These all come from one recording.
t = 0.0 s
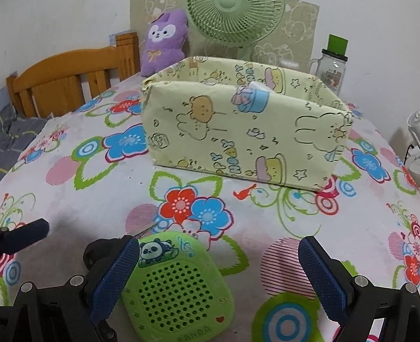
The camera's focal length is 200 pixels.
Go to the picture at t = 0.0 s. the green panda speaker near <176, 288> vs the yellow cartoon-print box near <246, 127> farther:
yellow cartoon-print box
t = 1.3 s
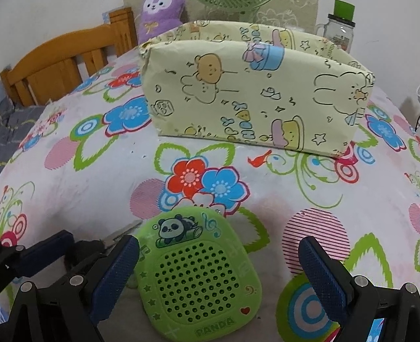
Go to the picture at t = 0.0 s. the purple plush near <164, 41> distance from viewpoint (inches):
18
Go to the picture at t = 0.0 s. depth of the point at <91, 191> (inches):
8
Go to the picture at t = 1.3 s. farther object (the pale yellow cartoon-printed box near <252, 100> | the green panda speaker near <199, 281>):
pale yellow cartoon-printed box
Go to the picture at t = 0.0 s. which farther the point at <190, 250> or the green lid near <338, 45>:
green lid near <338, 45>
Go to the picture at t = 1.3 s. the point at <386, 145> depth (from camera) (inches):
8
